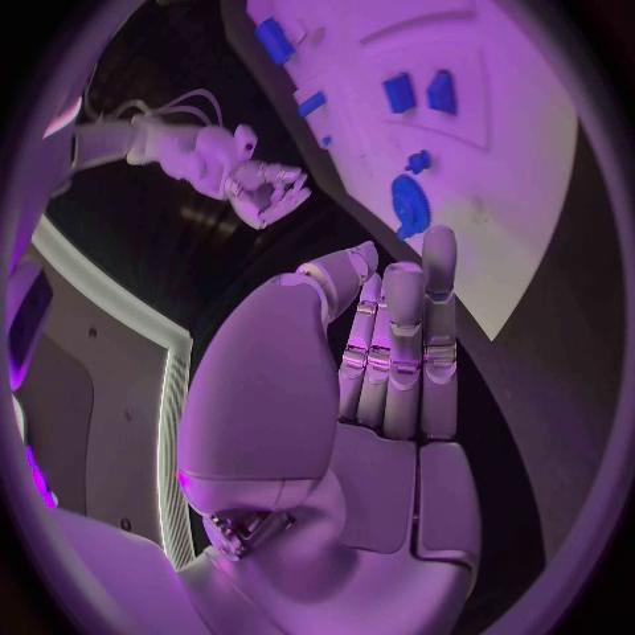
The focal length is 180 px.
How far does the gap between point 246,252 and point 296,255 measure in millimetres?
507

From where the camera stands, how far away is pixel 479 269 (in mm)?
134

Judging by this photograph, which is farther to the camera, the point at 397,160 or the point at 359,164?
the point at 359,164

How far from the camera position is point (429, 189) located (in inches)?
5.69

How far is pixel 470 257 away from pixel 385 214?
178 mm

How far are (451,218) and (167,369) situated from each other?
1999 mm

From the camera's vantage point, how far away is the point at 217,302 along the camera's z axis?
4.446ft

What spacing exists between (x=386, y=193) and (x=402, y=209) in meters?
0.066

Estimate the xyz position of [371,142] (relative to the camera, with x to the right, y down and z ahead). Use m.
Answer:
(0.065, -0.178, 0.180)

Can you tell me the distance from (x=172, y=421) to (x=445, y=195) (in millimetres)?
1822

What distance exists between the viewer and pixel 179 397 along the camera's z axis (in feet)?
4.007

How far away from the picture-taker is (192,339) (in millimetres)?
1541

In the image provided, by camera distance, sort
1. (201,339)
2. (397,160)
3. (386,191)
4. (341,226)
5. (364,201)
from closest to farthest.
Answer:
(397,160) < (386,191) < (364,201) < (341,226) < (201,339)

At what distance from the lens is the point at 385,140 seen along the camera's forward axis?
0.155 metres

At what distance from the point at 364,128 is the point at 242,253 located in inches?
47.94

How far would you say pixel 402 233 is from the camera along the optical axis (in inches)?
8.58

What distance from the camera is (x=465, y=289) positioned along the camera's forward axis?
179 millimetres

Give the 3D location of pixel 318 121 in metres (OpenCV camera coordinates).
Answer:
(-0.003, -0.282, 0.248)

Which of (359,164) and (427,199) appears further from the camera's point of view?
(359,164)

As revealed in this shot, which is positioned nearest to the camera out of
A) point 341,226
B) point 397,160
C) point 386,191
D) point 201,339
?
point 397,160

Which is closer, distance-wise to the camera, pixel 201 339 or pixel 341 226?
pixel 341 226

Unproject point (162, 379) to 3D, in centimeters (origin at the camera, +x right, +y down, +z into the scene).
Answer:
(-145.3, 45.3, 123.3)

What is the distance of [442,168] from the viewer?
0.110m
